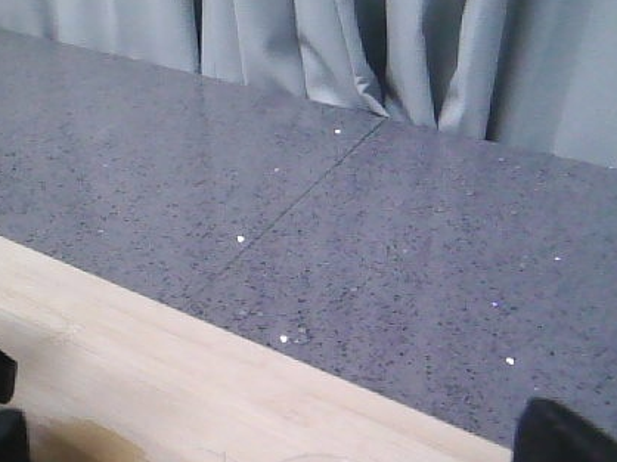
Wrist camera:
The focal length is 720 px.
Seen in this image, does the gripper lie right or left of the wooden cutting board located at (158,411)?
right
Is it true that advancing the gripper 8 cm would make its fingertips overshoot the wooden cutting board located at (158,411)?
No
